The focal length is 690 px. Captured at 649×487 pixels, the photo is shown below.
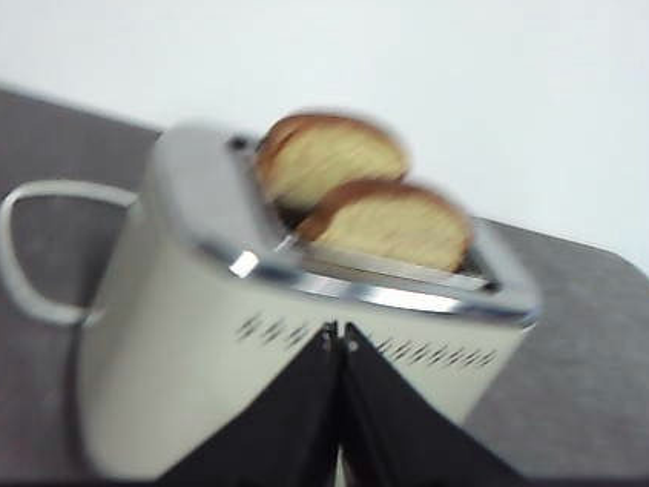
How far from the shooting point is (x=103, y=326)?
1.391 ft

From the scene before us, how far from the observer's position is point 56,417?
1.451 feet

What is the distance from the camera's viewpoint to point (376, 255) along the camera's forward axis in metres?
0.395

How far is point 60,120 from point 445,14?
1.558 feet

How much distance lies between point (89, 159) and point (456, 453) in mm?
675

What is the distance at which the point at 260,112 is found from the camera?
86.2 centimetres

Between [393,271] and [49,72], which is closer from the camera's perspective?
[393,271]

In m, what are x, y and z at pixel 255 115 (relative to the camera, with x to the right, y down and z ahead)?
(-0.086, -0.159, 0.861)

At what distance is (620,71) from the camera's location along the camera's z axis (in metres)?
0.996

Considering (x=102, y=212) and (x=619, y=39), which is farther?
(x=619, y=39)

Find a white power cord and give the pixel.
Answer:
(6, 252)

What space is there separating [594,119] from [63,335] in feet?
2.730

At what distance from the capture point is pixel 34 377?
459mm

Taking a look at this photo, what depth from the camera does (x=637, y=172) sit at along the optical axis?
1121mm

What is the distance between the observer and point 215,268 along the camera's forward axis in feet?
1.108

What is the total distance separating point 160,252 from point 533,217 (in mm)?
861

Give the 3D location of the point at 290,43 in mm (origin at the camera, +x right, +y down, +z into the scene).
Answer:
(-40, -238, 820)
